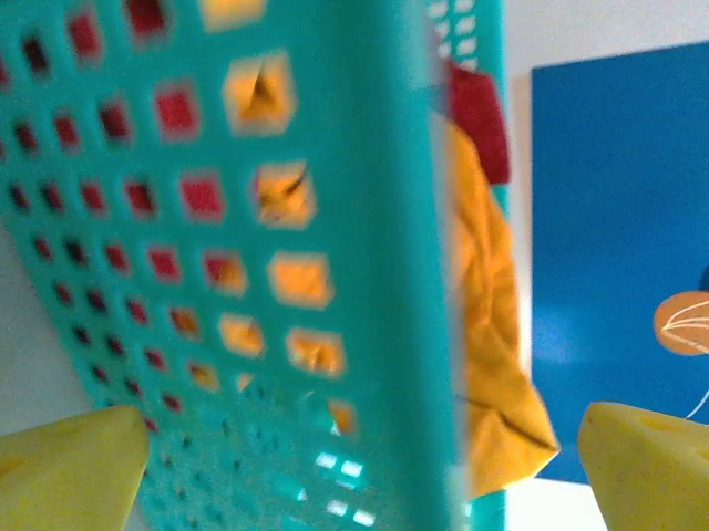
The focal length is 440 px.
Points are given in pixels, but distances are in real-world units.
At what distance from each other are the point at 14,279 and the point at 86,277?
22 millimetres

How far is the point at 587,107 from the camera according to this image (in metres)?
0.356

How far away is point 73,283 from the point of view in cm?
9.3

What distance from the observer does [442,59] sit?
0.268 m

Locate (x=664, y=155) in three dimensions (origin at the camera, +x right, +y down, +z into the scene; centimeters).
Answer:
(25.1, -8.9, 35.0)

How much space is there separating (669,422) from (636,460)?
0.011 meters

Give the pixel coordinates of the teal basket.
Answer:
(332, 221)

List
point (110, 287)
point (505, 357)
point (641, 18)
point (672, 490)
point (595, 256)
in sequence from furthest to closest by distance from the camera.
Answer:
point (595, 256) > point (641, 18) > point (505, 357) > point (110, 287) > point (672, 490)

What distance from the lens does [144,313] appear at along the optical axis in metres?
0.087

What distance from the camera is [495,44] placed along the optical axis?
26.9 centimetres

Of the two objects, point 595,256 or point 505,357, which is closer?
point 505,357

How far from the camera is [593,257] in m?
0.390

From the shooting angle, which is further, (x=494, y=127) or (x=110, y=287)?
(x=494, y=127)

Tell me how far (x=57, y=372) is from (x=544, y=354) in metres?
0.423

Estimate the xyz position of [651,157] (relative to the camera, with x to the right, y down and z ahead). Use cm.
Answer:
(24.3, -8.8, 35.3)

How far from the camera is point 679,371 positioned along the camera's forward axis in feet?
1.306

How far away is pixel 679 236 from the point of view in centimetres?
36.4

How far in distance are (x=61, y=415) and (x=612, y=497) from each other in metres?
0.126
